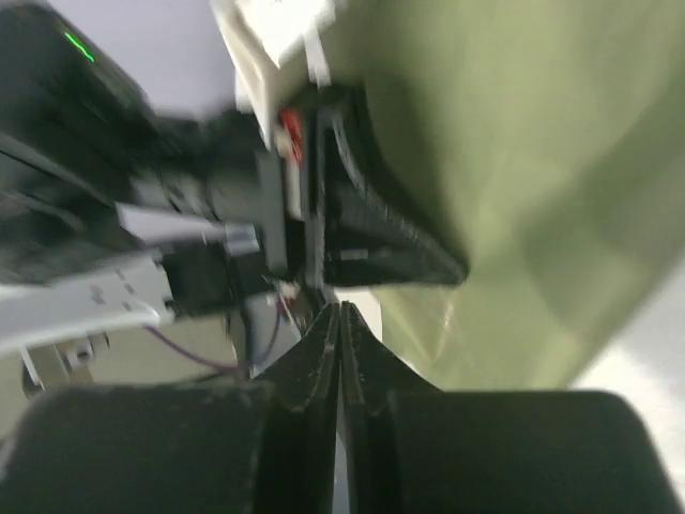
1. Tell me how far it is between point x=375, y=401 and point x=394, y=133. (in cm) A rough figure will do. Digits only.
23
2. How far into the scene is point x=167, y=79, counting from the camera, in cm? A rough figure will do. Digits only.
62
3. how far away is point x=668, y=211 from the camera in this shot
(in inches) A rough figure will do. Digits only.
6
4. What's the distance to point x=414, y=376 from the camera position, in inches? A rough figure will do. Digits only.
3
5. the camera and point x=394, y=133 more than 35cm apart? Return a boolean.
False
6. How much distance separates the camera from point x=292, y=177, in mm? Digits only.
192
